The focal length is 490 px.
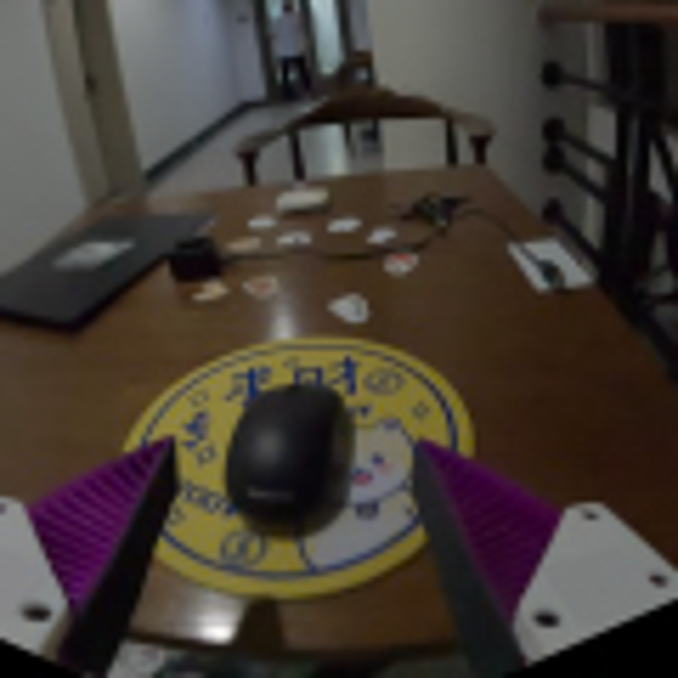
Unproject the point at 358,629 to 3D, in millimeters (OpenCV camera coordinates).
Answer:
(12, 136, 200)

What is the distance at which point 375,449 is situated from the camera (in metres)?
0.294

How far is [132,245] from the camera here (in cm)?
59.9

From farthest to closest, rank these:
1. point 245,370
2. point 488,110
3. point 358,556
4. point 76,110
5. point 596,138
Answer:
point 596,138
point 76,110
point 488,110
point 245,370
point 358,556

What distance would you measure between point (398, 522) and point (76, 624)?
0.201m

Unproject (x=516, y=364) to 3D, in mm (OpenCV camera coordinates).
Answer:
(130, 21, 347)

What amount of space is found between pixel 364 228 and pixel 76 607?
55.4 cm

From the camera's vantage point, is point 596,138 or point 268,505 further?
point 596,138

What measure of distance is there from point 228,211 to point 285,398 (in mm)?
484

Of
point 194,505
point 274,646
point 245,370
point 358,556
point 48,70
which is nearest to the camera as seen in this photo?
point 274,646

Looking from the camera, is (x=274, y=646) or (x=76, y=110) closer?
(x=274, y=646)

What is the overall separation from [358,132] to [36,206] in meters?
3.094

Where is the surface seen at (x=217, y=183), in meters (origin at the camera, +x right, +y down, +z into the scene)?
(-0.910, -1.162, 3.521)

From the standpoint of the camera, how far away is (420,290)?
0.451 metres

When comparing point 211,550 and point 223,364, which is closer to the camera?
point 211,550

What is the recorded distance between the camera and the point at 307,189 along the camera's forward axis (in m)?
0.742

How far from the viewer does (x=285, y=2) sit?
18.504 feet

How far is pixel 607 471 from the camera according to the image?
0.253 m

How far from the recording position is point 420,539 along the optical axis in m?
0.238

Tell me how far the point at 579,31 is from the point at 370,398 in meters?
1.673

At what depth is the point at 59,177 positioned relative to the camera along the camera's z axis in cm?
254.6

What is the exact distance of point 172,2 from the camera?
3.904 m

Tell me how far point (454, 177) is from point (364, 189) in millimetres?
146
